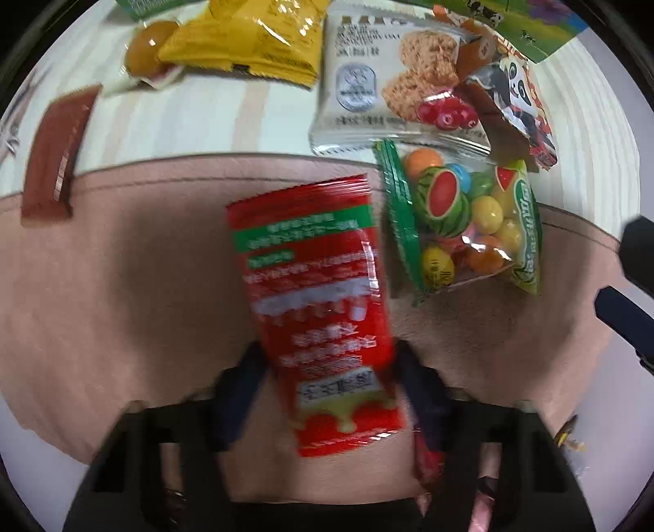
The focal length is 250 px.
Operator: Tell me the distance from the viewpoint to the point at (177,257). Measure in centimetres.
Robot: The depth is 10.7 centimetres.
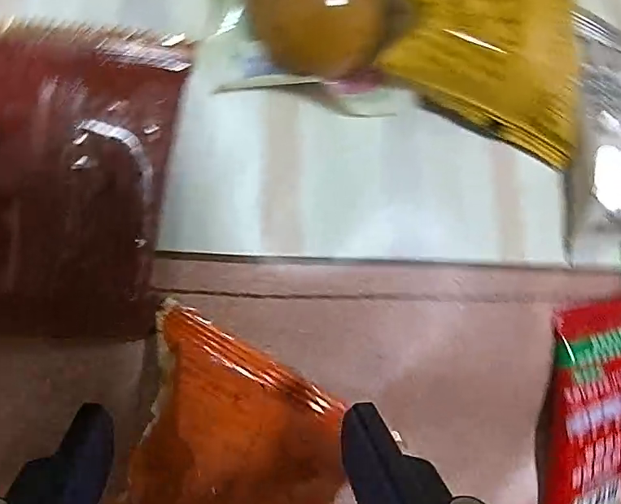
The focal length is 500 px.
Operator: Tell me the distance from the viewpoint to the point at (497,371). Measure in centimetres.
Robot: The depth is 16.8 centimetres.
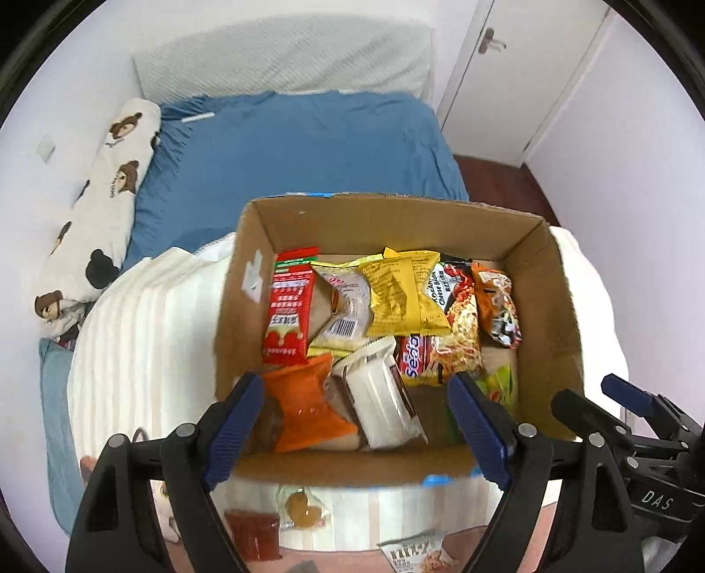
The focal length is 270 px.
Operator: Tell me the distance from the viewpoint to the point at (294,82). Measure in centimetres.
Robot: The depth is 115.1 centimetres.
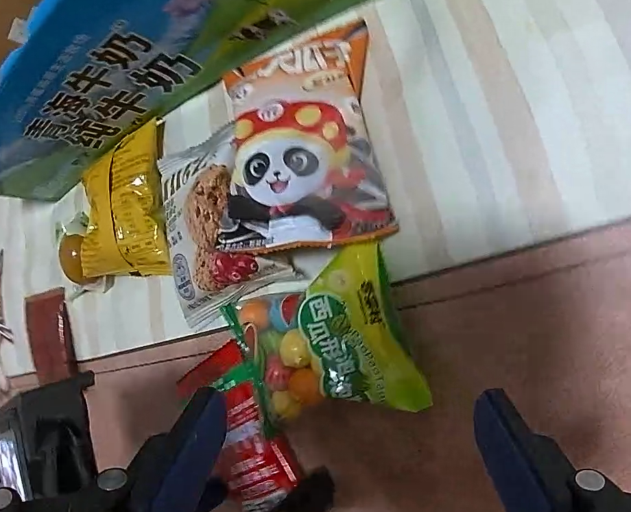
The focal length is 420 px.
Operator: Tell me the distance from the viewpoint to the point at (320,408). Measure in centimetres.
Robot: The depth is 20.7 centimetres.
